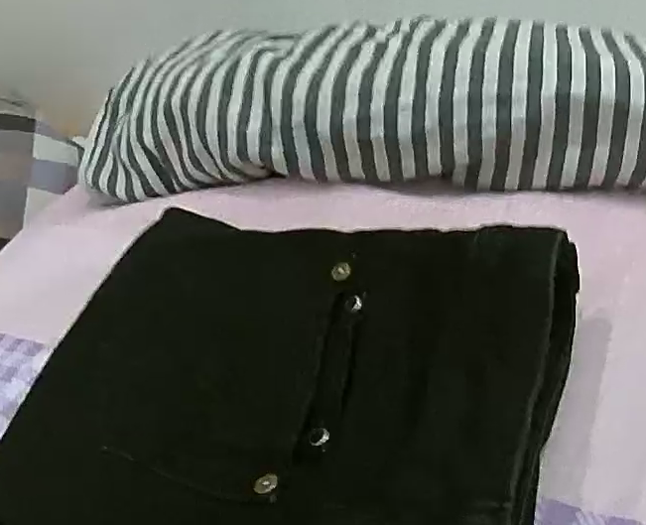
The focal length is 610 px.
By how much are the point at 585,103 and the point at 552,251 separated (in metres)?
0.157

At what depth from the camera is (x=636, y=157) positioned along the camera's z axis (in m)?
0.340

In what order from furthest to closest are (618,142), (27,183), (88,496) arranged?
(27,183) > (618,142) > (88,496)

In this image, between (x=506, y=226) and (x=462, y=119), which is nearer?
(x=506, y=226)

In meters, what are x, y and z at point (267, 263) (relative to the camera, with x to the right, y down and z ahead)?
(-0.029, 0.000, 0.325)

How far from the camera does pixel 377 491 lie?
7.30 inches

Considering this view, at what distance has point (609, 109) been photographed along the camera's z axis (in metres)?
0.333

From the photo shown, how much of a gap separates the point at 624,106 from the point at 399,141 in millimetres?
144

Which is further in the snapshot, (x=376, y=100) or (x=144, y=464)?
(x=376, y=100)

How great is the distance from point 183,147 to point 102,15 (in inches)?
14.39

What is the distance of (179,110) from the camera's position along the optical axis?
0.455m

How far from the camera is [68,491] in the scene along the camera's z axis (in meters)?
0.244

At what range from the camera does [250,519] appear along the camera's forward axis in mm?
210

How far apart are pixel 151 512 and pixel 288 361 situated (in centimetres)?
8.8

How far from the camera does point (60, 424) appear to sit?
0.277 m

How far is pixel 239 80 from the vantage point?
0.437 m

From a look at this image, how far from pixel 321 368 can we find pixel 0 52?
2.758 feet

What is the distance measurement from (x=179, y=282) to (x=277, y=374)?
0.100 m

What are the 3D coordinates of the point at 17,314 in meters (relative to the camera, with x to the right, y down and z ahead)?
(-0.237, 0.030, 0.433)

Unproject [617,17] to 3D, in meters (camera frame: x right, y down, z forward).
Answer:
(0.240, -0.221, 0.449)

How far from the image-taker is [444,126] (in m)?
0.374

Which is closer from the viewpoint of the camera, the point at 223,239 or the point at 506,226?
the point at 506,226

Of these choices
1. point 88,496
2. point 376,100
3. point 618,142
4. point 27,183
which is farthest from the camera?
point 27,183
